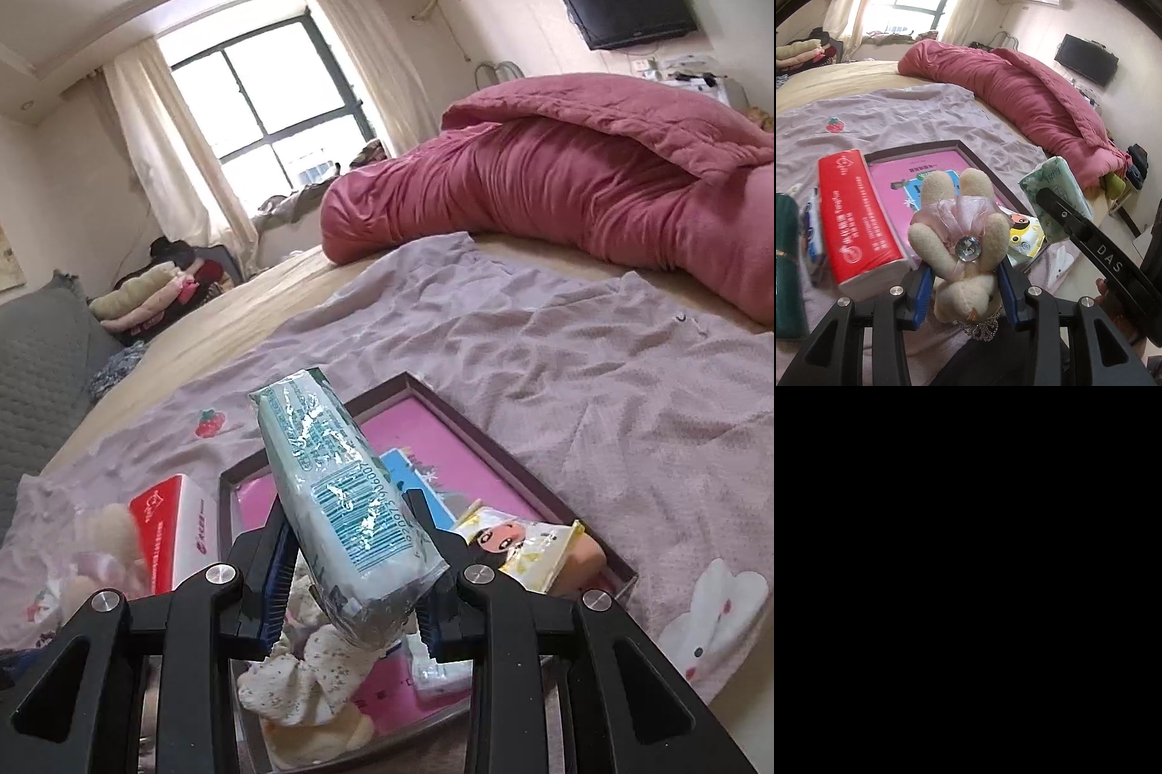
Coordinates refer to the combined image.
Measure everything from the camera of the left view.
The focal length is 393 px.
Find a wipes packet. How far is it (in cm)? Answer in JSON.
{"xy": [513, 549], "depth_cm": 17.8}
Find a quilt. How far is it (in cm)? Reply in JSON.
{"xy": [582, 178], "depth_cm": 43.3}
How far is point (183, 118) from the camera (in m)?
2.066
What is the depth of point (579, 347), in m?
0.344
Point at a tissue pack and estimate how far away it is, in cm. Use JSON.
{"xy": [342, 502], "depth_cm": 8.6}
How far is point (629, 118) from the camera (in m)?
0.297
